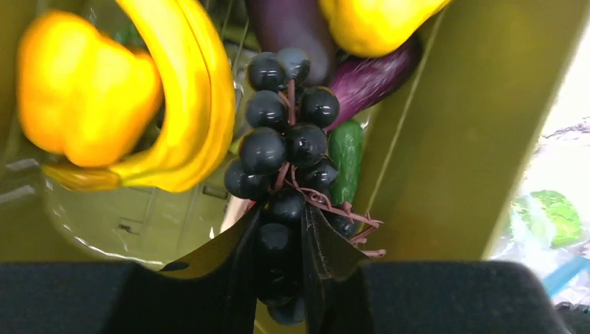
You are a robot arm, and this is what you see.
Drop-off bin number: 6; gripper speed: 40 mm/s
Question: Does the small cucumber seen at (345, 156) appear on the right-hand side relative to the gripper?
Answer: yep

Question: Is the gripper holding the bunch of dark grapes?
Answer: Yes, the bunch of dark grapes is between the gripper's jaws.

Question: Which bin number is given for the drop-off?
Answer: The drop-off bin number is 6.

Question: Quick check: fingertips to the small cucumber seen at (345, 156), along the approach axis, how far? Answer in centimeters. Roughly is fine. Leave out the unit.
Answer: 9

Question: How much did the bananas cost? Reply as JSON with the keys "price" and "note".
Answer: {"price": null, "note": "The price can't be told from the photo."}

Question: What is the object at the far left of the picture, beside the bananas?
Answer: A yellow-orange bell pepper

